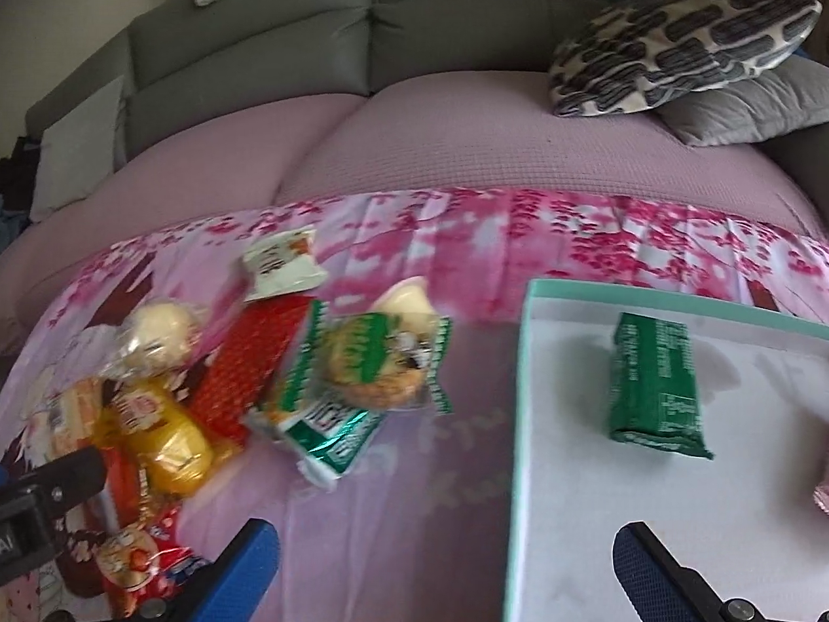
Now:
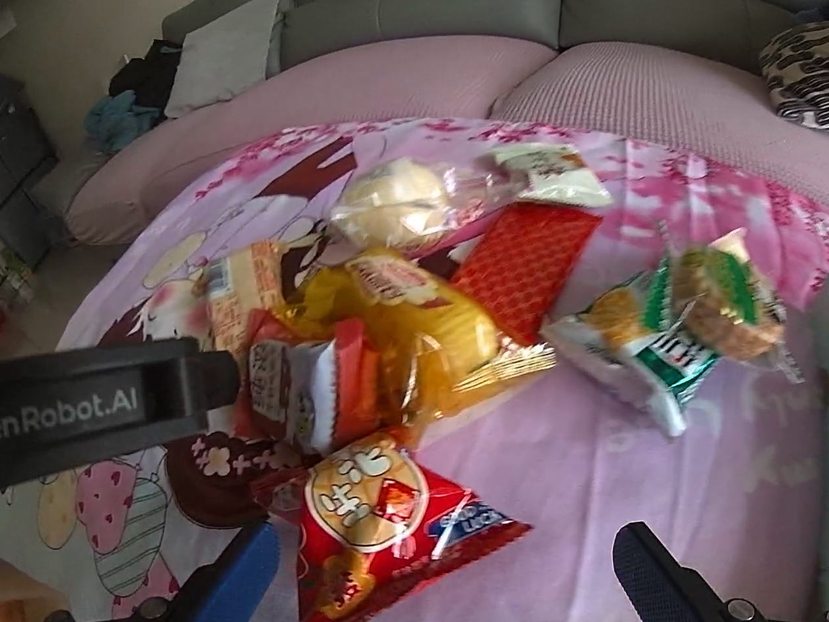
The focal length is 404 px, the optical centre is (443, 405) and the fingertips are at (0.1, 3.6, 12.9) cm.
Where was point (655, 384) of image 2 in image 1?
[300, 452]
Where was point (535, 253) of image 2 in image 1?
[252, 351]
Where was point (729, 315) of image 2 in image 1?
[344, 382]
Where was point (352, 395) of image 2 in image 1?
[123, 496]
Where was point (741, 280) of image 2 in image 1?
[381, 337]
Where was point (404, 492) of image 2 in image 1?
[143, 554]
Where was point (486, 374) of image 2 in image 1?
[195, 466]
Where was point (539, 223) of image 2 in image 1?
[261, 320]
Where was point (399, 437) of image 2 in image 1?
[146, 519]
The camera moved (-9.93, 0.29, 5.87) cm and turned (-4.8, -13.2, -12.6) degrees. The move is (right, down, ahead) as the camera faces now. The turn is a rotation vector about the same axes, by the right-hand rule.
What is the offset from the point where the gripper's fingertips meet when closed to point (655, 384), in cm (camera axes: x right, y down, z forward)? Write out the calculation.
In image 1: (300, 452)
Lens distortion: too large to triangulate
Depth ≈ 12.7 cm
Right of the camera ≈ 7.4 cm
Down from the camera ≈ -0.7 cm
From the fingertips = (right, down, depth) − fingertips = (7.4, -0.7, 12.7) − (0.1, 3.6, 12.9) = (7.3, -4.3, -0.2) cm
Between the fingers? no
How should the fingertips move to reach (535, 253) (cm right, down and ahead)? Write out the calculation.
In image 1: (252, 351)
Lens distortion: too large to triangulate
Depth ≈ 19.3 cm
Right of the camera ≈ 4.7 cm
Down from the camera ≈ -7.8 cm
From the fingertips = (right, down, depth) − fingertips = (4.7, -7.8, 19.3) − (0.1, 3.6, 12.9) = (4.6, -11.4, 6.4) cm
Between the fingers? no
